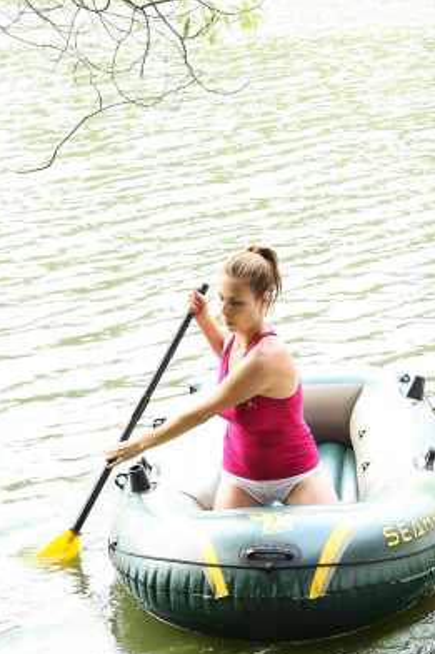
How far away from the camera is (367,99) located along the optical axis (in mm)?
15295

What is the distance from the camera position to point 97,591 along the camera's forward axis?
537cm

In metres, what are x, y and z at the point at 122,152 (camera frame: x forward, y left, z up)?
(13.52, 1.18, 2.15)

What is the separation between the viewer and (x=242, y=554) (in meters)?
4.59

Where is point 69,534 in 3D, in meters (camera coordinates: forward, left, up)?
(5.62, 0.77, -1.08)

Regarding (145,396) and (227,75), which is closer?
(145,396)

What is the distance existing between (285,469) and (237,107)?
11.0m

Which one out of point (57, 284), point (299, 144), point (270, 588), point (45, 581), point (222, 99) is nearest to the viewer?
point (270, 588)

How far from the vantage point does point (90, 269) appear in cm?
980

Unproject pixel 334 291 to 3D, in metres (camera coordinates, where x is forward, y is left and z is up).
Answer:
(8.95, -0.96, 0.29)

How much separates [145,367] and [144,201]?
4.17m

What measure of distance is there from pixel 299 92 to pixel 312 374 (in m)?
10.2

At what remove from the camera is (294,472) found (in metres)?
5.11

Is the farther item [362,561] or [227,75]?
[227,75]

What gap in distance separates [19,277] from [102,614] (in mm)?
5023

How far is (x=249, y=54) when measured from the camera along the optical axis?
18.5 m

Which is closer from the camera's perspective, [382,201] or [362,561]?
[362,561]

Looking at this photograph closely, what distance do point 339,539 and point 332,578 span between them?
16 cm

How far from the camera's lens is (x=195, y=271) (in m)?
9.46

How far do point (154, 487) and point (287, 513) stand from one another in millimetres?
841

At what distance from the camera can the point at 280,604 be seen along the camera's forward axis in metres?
4.59

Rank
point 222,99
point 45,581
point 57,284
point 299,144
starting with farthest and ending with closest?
point 222,99 > point 299,144 > point 57,284 > point 45,581

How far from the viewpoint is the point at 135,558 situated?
486 cm
